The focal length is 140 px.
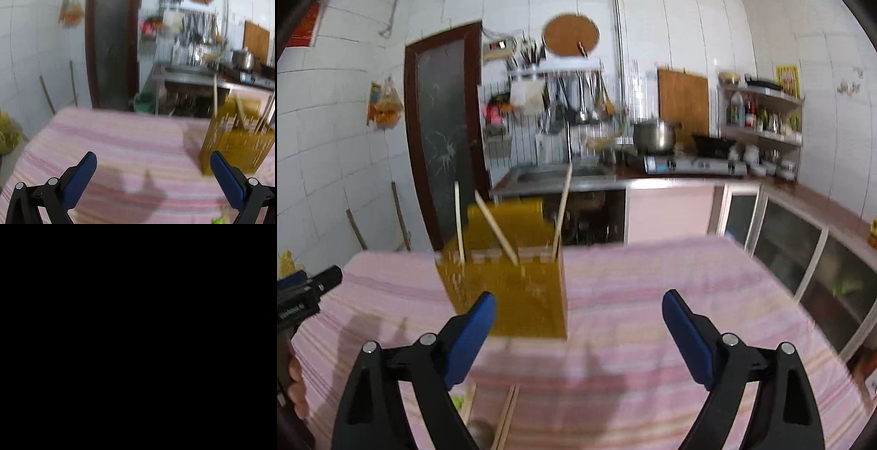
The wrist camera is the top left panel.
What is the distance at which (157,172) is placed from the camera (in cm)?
27.4

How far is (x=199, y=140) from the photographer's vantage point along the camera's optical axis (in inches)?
13.86

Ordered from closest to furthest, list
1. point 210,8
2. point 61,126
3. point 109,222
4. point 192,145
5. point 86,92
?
point 109,222 < point 192,145 < point 61,126 < point 210,8 < point 86,92

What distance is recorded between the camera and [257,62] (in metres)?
1.109

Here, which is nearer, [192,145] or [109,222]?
[109,222]

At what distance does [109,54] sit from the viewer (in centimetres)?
146.6

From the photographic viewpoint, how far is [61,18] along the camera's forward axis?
44.06 inches

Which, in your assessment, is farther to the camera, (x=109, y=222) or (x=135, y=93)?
(x=135, y=93)

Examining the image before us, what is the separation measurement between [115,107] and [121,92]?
22.6cm

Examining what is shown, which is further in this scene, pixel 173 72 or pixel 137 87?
pixel 137 87

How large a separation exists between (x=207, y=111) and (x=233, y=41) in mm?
868

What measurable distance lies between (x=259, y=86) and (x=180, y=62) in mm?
831

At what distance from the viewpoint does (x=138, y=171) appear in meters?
0.280

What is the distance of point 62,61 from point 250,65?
76.89 inches

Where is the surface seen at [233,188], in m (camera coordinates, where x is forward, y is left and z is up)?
(0.058, -0.056, -0.046)

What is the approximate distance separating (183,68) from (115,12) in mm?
956

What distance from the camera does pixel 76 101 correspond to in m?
1.775

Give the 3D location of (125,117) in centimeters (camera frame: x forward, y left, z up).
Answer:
(45.5, 4.0, -1.9)

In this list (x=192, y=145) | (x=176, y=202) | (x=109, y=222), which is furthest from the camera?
(x=192, y=145)

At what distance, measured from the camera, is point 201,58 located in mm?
1250

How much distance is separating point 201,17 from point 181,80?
819mm

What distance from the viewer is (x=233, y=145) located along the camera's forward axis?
7.96 inches

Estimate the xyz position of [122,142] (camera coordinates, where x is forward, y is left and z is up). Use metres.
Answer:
(0.359, 0.041, -0.079)
